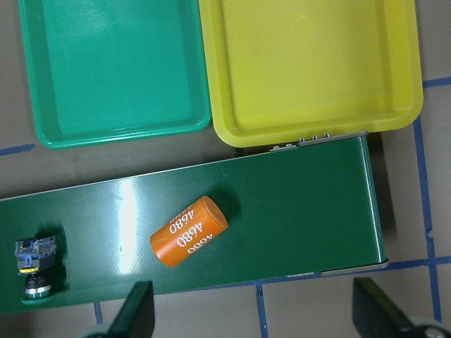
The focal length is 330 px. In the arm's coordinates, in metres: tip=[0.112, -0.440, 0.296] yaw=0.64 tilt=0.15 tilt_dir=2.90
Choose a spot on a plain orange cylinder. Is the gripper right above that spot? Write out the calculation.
Plain orange cylinder: pixel (201, 222)
Going straight down, the gripper lands at: (256, 217)
Gap right in the image ≈ -0.061 m
Gap up in the image ≈ 0.000 m
Image right, in the arm's axes = (cos(yaw), sin(yaw)) = (cos(0.64), sin(0.64)) = (0.802, 0.597)
Image up, in the arm's axes = (-sin(yaw), cos(yaw)) = (-0.597, 0.802)
Move = gap right × image right + gap up × image up = -0.061 × (0.802, 0.597) + 0.000 × (-0.597, 0.802) = (-0.049, -0.036) m
New position = tip + move = (0.112, -0.440) + (-0.049, -0.036) = (0.063, -0.476) m
Length of the move = √((-0.049)² + (-0.036)²) = 0.061 m
Lined up (within 0.02 m)? 0.061 ≥ 0.02, so no
